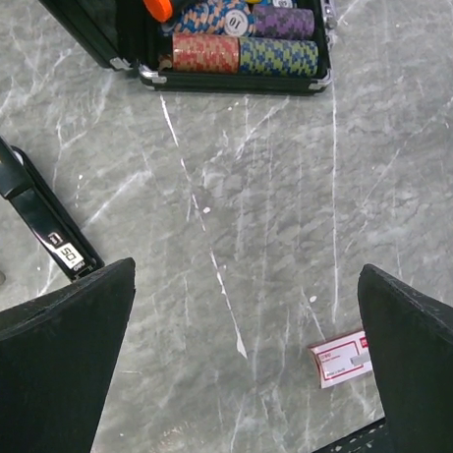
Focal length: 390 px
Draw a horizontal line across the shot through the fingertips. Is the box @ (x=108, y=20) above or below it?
above
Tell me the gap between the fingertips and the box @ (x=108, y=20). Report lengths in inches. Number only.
13
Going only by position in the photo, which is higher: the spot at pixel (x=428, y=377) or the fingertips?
the fingertips
